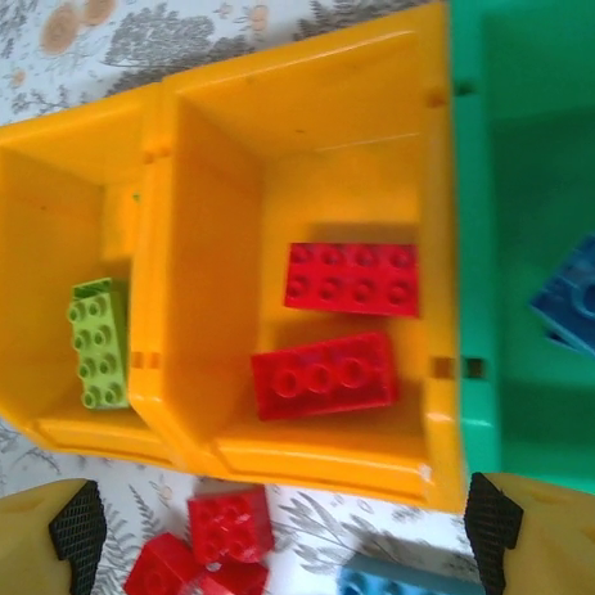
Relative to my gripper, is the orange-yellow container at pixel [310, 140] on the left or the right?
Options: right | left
right
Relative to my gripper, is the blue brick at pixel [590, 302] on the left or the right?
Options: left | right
right
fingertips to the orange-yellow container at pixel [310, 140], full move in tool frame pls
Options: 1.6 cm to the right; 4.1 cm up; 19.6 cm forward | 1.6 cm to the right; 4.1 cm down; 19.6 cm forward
1.6 cm to the right; 4.1 cm up; 19.6 cm forward
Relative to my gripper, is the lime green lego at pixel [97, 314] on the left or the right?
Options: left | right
left
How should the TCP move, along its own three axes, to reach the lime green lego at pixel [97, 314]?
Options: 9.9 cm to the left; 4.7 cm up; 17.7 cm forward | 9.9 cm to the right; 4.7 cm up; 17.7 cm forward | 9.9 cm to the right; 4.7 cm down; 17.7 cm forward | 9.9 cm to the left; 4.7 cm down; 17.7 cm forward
9.9 cm to the left; 4.7 cm down; 17.7 cm forward
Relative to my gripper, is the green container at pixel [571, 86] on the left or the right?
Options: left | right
right
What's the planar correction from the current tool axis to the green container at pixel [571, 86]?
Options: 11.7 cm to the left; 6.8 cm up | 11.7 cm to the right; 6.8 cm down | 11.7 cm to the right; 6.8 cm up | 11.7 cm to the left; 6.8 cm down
11.7 cm to the right; 6.8 cm up
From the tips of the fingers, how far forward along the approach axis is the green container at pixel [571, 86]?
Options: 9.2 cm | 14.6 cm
14.6 cm
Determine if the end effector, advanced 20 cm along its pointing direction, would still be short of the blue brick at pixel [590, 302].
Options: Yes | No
No
